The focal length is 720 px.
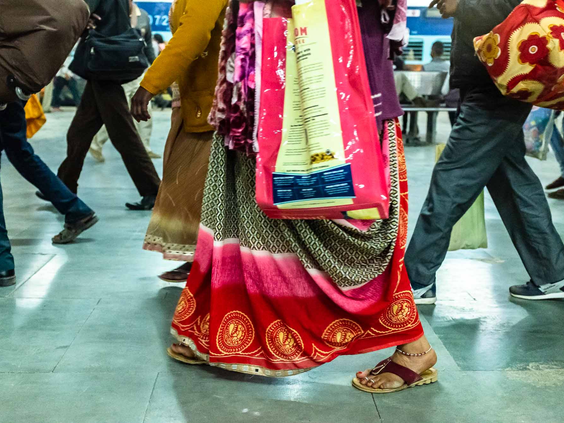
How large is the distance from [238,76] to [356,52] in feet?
1.24

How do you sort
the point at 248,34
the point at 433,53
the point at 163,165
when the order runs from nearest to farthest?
1. the point at 248,34
2. the point at 163,165
3. the point at 433,53

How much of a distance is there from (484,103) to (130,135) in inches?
112

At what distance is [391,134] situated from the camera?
90.8 inches

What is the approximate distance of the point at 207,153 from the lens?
3161 millimetres

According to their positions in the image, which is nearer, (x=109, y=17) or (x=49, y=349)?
(x=49, y=349)

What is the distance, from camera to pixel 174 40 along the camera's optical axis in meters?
2.81

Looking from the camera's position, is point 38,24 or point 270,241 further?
point 38,24

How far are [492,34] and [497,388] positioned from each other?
131 centimetres

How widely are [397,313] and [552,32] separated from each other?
3.86ft

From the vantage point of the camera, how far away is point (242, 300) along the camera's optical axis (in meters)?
2.40

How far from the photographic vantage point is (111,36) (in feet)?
16.4

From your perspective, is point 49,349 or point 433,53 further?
point 433,53

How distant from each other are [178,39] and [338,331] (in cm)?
130

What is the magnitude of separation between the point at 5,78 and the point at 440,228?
6.68 ft

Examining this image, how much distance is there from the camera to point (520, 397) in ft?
7.76

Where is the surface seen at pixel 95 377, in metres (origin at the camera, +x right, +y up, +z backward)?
(-0.64, -0.57, -2.46)

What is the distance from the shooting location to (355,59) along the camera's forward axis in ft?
6.47

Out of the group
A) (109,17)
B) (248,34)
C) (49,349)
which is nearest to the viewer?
(248,34)

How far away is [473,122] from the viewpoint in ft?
10.3

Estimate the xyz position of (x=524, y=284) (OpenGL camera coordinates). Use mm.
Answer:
(1185, -358, -3516)

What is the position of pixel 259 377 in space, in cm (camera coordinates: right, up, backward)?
(-8, -58, -250)

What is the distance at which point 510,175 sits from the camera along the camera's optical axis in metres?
3.36
